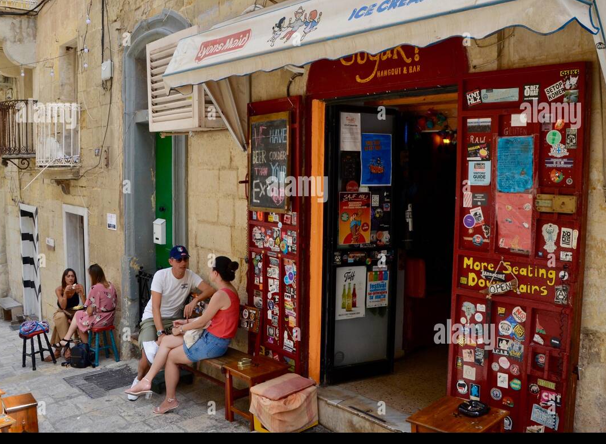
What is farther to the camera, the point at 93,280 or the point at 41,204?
the point at 41,204

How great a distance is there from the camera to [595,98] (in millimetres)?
3443

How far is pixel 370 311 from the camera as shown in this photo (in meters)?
5.81

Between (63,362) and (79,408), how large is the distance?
8.48ft

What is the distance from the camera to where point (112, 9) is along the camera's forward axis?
8733 mm

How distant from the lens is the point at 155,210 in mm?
8423

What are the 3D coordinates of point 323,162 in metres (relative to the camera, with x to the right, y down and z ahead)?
(0.19, -0.56, 5.41)

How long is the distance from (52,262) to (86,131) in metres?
3.22

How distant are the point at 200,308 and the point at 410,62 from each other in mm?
3777

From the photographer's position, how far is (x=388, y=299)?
5.91 metres

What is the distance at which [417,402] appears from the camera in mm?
5181

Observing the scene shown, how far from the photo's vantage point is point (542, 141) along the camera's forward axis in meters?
3.67

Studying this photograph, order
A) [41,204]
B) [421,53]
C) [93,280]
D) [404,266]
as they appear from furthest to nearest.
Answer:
[41,204] > [93,280] > [404,266] > [421,53]

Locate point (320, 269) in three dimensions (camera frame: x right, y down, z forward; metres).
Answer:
(0.17, 0.45, 5.50)

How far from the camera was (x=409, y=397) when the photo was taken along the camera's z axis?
17.4ft

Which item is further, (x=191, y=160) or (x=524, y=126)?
(x=191, y=160)

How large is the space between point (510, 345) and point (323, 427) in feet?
6.83

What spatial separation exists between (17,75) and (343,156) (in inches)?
410

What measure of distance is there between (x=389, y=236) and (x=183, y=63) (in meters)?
2.59

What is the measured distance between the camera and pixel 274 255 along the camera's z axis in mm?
5839

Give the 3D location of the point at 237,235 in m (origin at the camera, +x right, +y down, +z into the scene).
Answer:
(-0.73, 0.15, 6.46)

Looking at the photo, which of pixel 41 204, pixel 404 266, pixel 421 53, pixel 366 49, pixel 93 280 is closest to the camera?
pixel 366 49
